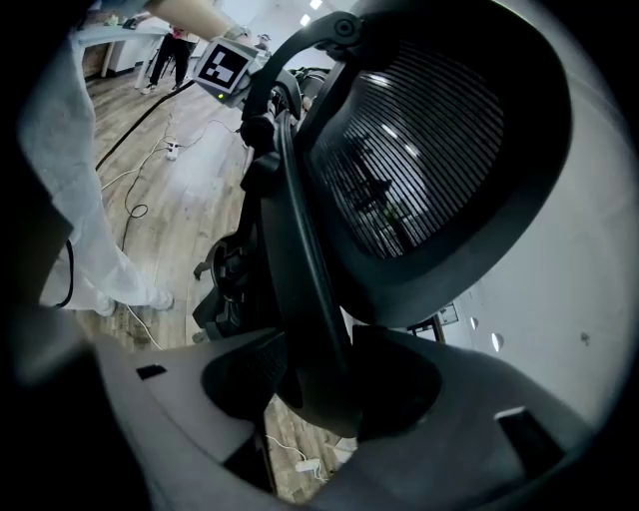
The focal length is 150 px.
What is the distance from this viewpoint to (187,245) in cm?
78.9

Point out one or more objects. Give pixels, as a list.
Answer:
- floor (180, 200)
- mesh (420, 151)

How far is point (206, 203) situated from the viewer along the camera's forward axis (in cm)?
99.6

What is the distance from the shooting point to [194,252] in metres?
0.81

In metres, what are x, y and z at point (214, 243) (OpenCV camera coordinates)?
(-0.766, -0.072, 0.946)

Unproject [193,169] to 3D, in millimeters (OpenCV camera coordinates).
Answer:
(-1115, -733, 973)

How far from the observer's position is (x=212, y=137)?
1.25m

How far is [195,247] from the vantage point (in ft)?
2.72

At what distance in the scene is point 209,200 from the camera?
1.02 metres

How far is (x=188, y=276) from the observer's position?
73.6cm

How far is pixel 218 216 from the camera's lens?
104.4cm
